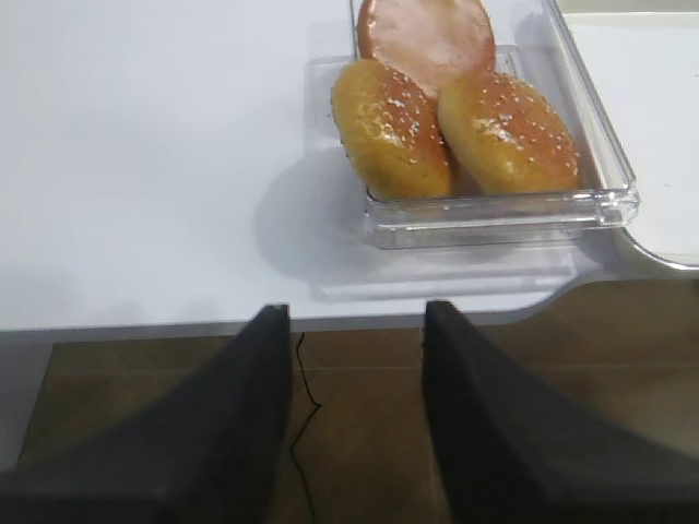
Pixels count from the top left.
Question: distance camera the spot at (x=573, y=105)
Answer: The spot at (x=573, y=105) sits about 0.332m away.

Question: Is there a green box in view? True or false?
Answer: false

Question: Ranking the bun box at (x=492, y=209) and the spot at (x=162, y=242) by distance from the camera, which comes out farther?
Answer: The spot at (x=162, y=242).

